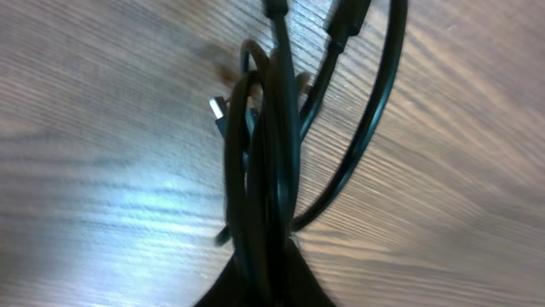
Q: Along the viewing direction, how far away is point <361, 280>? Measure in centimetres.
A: 27.3 centimetres or so.
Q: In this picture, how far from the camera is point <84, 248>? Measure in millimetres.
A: The camera is 205 millimetres from point <84, 248>.
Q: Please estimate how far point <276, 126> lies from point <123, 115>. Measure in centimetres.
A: About 13.1 centimetres.
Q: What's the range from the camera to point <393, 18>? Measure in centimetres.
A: The depth is 18.0 centimetres.
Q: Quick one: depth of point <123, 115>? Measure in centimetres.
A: Roughly 17.5 centimetres from the viewpoint.
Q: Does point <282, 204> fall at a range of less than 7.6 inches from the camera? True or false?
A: True
